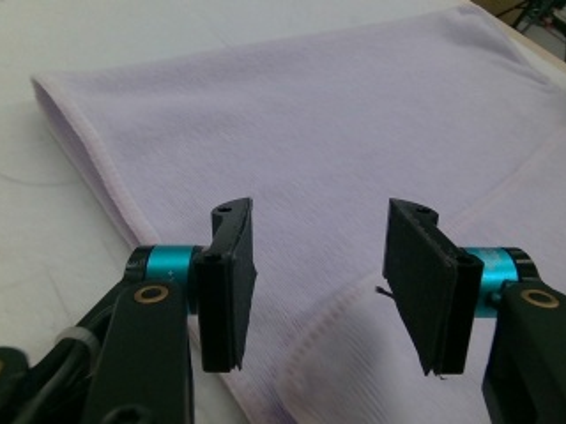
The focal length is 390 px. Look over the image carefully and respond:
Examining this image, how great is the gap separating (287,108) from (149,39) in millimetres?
92

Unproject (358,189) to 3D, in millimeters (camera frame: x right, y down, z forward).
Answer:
(37, -11, 192)

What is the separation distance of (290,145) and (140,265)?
132mm

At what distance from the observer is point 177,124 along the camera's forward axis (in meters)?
0.180

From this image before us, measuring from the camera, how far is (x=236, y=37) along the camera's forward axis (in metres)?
0.250

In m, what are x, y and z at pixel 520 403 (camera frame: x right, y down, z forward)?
(0.040, 0.033, 0.065)

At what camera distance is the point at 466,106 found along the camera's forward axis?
10.82 inches

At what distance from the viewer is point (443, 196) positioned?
0.208 meters

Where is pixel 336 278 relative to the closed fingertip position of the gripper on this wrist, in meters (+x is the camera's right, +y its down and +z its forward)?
(0.012, 0.019, 0.042)

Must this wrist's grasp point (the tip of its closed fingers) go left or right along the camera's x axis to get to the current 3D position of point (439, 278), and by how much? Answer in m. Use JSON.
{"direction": "right", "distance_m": 0.021}

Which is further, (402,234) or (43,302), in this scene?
(43,302)

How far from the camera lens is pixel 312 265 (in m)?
0.157

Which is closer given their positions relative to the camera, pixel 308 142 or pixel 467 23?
pixel 308 142

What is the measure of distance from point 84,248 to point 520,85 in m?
0.352

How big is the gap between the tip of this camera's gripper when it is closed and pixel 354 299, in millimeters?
38

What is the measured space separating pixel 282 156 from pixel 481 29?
11.25 inches

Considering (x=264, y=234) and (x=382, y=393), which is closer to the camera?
(x=382, y=393)

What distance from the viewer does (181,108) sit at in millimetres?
186

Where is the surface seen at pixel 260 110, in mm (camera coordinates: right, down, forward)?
(-12, -54, 205)

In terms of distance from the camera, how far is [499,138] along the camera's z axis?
0.860ft

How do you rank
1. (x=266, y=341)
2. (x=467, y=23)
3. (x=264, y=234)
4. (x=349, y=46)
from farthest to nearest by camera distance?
(x=467, y=23), (x=349, y=46), (x=264, y=234), (x=266, y=341)

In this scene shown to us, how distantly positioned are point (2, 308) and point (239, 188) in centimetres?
9.4

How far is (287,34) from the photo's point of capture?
0.272 metres

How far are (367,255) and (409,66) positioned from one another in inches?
7.21

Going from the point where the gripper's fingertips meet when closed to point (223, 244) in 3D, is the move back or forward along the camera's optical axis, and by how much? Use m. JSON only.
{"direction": "back", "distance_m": 0.035}

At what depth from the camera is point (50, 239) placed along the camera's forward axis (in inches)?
5.29

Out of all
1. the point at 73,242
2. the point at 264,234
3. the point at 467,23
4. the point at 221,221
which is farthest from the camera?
the point at 467,23
